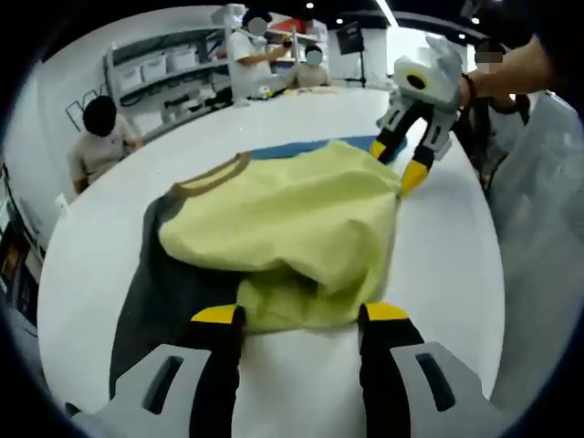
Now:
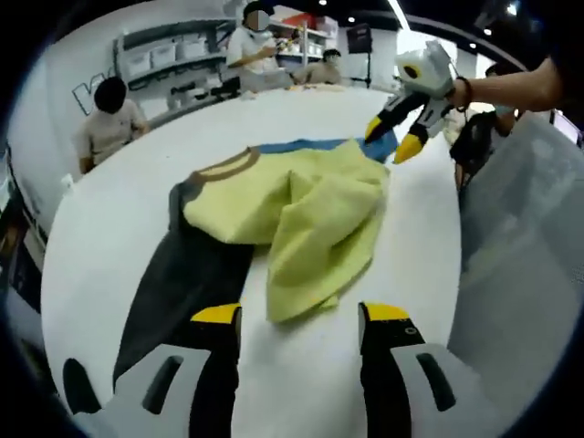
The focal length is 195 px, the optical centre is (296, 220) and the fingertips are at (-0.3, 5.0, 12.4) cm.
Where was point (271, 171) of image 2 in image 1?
[261, 177]
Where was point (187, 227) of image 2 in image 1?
[162, 253]
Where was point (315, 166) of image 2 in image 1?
[310, 169]
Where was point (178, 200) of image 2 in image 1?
[153, 221]
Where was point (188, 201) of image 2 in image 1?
[166, 220]
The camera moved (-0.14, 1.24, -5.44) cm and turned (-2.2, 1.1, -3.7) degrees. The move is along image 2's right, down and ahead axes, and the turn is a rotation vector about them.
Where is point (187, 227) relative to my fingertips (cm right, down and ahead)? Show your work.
Match in image 1: (162, 253)
Lens distortion: too large to triangulate
Depth by eye: about 21.1 cm
Right of the camera: about -13.3 cm
Down from the camera: about 0.9 cm
Offset = (right, down, depth) - fingertips = (-13.3, 0.9, 21.1) - (-0.3, 5.0, 12.4) = (-13.0, -4.1, 8.7) cm
Between the fingers? no
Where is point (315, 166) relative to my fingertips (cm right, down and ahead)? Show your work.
Match in image 1: (310, 169)
Lens distortion: small
With the camera's turn undone = (310, 169) rotated by (2.2, -1.1, 3.7) degrees = (310, 162)
Disparity in x = 310 - 315 = -5 px, too small to triangulate
Depth by eye: about 29.3 cm
Right of the camera: about 2.9 cm
Down from the camera: about -8.3 cm
Offset = (right, down, depth) - fingertips = (2.9, -8.3, 29.3) - (-0.3, 5.0, 12.4) = (3.2, -13.3, 16.9) cm
Between the fingers? no
